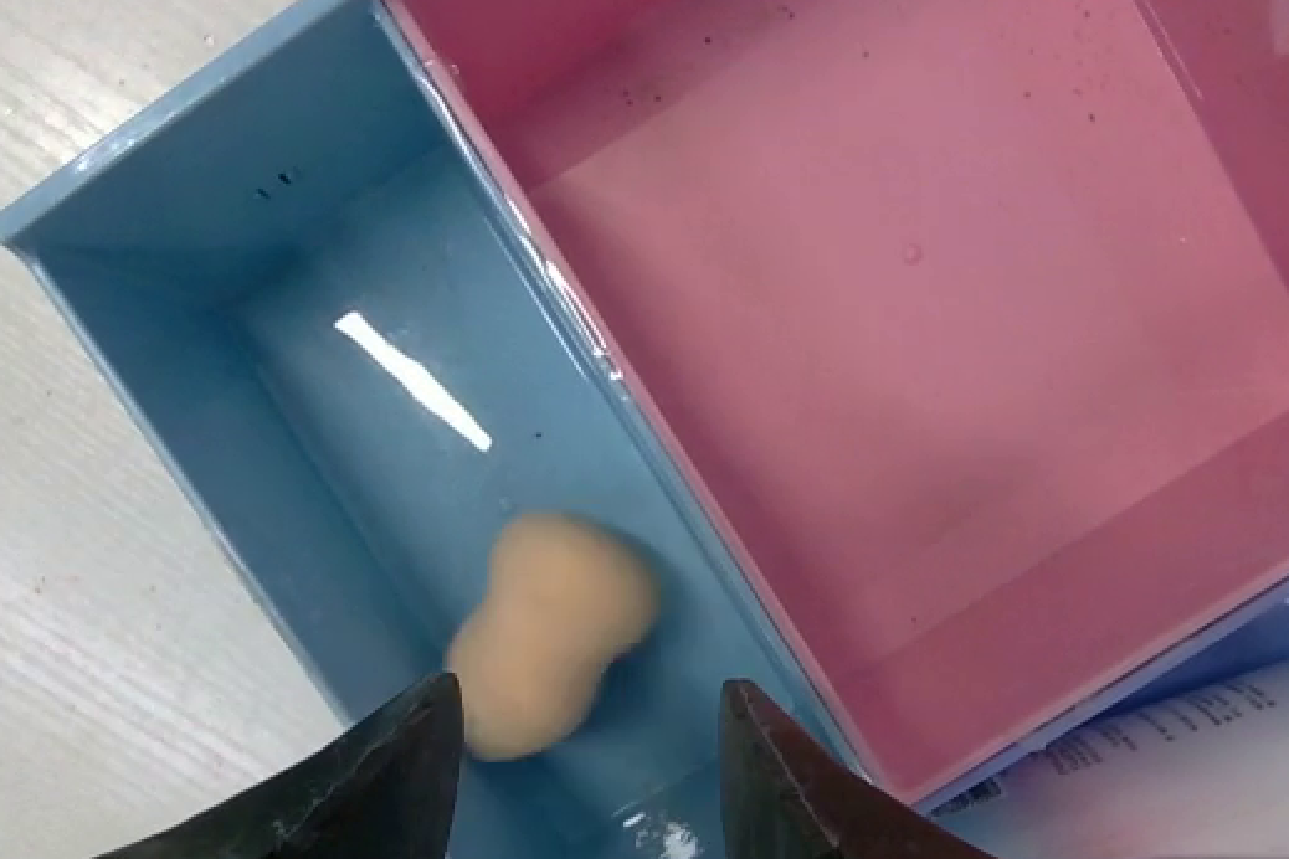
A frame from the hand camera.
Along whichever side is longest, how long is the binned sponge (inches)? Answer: About 2.2 inches
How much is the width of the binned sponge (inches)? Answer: About 1.2 inches
